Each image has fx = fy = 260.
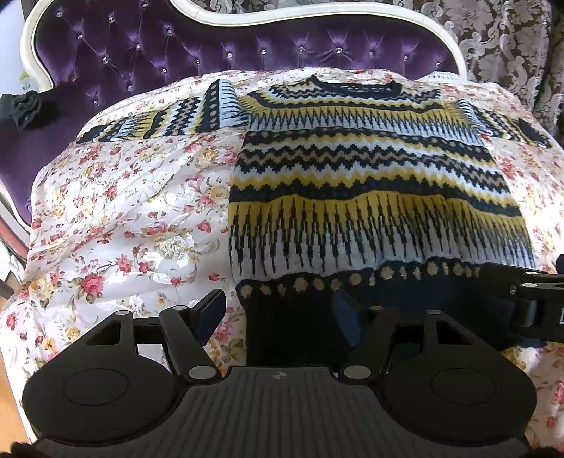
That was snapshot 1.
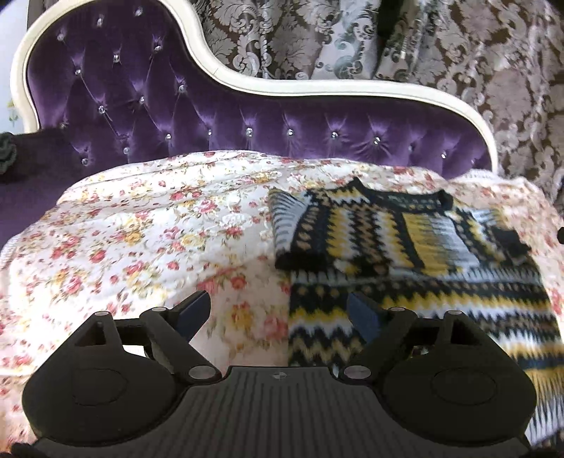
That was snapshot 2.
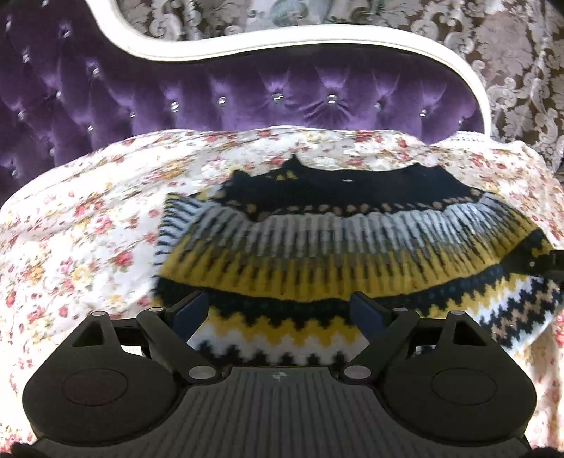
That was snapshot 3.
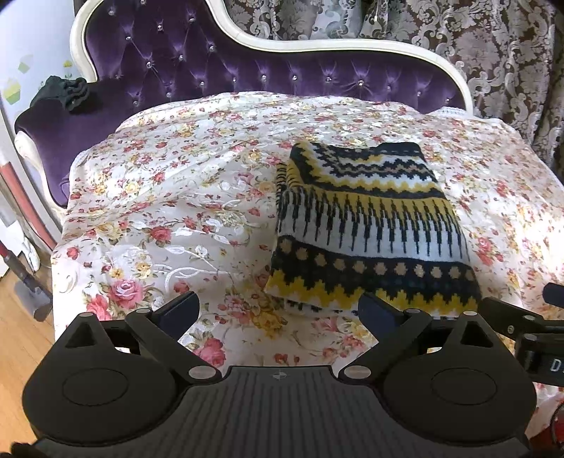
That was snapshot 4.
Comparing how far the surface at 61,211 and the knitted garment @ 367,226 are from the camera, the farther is the surface at 61,211.
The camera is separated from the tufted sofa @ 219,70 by 65.5 centimetres.
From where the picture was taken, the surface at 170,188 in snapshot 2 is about 41.2 centimetres away.
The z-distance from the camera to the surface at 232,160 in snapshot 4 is 37.5 centimetres.
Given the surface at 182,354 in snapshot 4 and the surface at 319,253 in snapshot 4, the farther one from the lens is the surface at 319,253 in snapshot 4.
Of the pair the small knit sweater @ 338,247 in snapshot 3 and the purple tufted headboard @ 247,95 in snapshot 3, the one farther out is the purple tufted headboard.
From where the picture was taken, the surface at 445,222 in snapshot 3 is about 22.7 centimetres away.
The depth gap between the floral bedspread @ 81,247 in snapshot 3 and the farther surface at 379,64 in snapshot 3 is 12.1 centimetres.
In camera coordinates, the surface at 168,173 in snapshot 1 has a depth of 32.0 centimetres.
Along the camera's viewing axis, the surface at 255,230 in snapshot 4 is 28.0 centimetres out.
